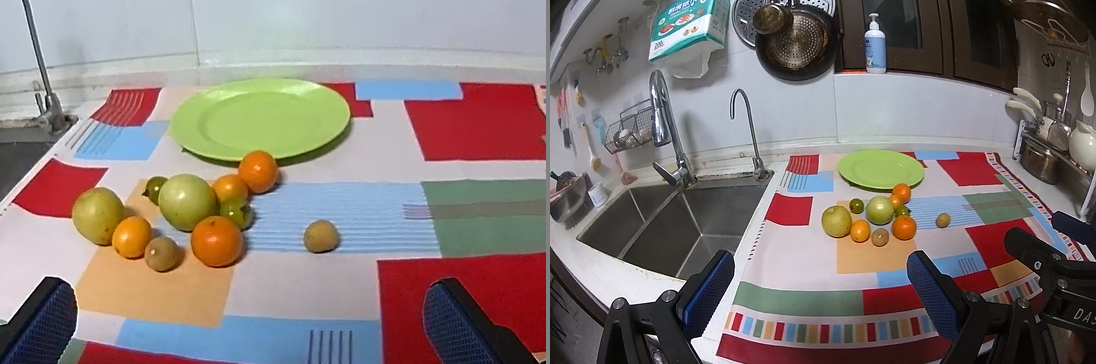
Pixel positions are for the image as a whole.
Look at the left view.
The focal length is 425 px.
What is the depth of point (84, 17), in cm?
62.5
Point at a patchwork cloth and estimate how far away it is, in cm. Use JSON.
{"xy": [505, 300], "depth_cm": 26.4}
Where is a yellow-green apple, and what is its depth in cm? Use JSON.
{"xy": [97, 215], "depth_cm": 34.5}
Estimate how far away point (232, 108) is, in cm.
57.0
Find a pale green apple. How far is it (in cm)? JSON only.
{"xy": [187, 202], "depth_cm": 35.4}
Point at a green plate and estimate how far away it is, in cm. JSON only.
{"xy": [259, 118], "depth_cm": 54.4}
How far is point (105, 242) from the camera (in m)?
0.357
